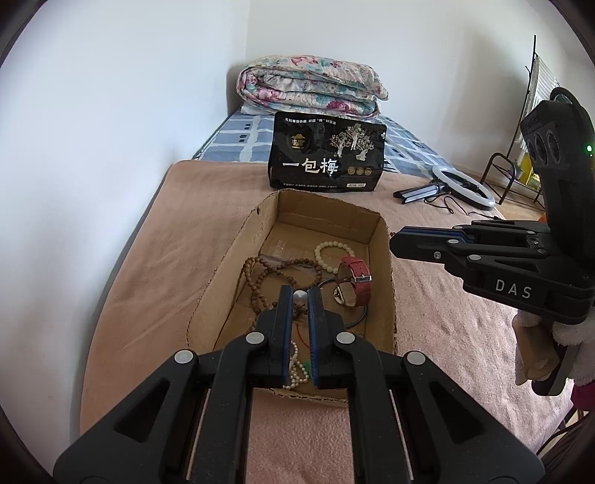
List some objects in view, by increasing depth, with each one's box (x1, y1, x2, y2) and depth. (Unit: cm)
- white pearl bracelet: [283, 341, 309, 390]; 18.7 cm
- red watch: [335, 256, 372, 307]; 23.2 cm
- brown bead necklace: [242, 257, 322, 331]; 25.6 cm
- cardboard box: [188, 190, 396, 402]; 36.5 cm
- black snack bag: [268, 111, 386, 192]; 41.1 cm
- white ring light: [432, 166, 495, 208]; 51.0 cm
- folded floral quilt: [237, 55, 388, 120]; 90.8 cm

